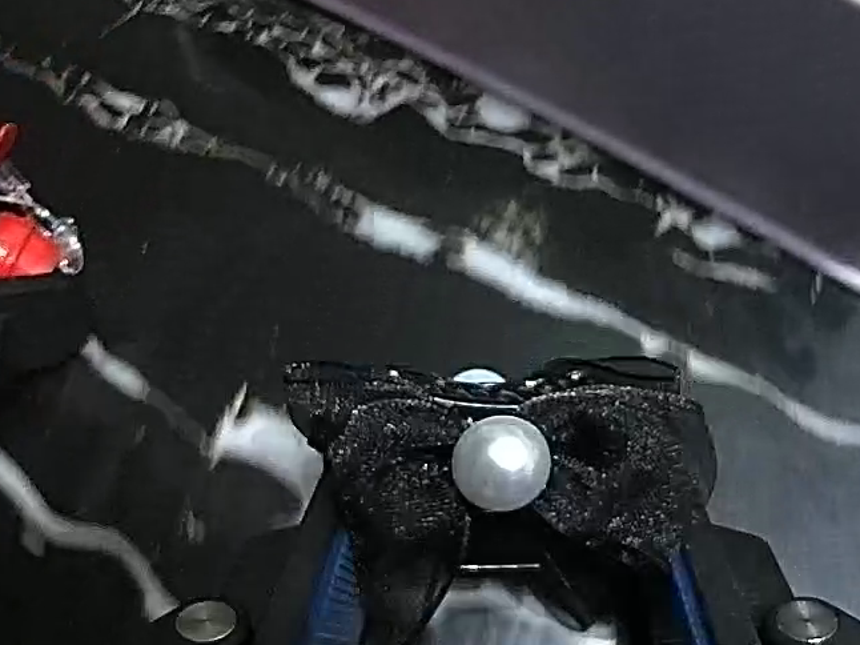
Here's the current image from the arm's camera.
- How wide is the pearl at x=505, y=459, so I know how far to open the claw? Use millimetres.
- 12 millimeters
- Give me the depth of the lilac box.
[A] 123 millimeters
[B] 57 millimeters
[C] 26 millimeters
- [A]
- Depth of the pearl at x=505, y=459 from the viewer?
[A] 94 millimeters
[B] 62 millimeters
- [A]
